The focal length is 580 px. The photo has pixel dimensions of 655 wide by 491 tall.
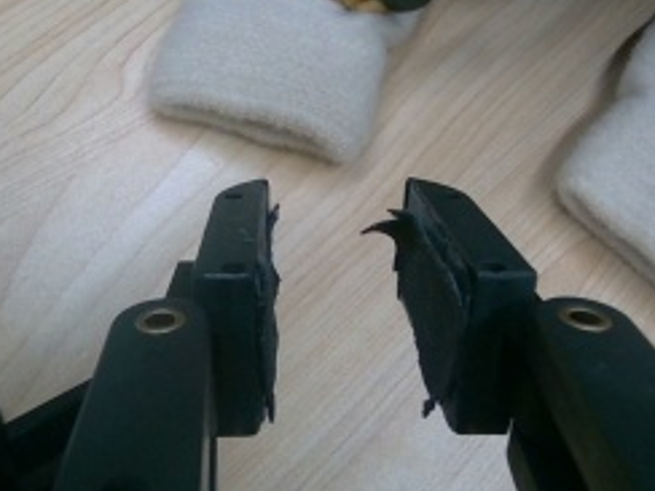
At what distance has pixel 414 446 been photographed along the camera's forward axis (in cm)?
17.5

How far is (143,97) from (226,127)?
0.104 ft

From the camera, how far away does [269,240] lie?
0.099 metres

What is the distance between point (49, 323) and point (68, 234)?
28 mm

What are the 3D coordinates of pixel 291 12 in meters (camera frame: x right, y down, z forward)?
(-0.013, -0.083, 0.207)

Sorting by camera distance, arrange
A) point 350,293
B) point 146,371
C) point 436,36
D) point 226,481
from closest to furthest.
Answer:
point 146,371 < point 226,481 < point 350,293 < point 436,36

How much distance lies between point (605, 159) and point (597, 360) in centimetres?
15.9

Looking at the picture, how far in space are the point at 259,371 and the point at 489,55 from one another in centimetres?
19.8

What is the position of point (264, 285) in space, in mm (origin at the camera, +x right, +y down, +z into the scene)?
(-9, 6, 86)

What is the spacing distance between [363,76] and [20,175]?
0.389 feet

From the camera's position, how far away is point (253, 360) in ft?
0.274

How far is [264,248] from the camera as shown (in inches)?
3.54

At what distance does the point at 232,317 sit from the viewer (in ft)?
0.267

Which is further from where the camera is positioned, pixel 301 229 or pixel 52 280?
pixel 301 229

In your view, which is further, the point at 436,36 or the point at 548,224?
the point at 436,36

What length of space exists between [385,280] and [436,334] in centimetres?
10.1

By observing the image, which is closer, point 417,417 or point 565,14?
point 417,417

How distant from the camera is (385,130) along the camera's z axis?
0.216 meters

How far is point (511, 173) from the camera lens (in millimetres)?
220

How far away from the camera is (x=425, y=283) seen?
97 mm

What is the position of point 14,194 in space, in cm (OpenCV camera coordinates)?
(-9.9, -1.6, 17.8)

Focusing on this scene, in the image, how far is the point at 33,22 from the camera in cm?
20.3

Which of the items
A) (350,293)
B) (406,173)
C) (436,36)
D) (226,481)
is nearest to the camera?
(226,481)
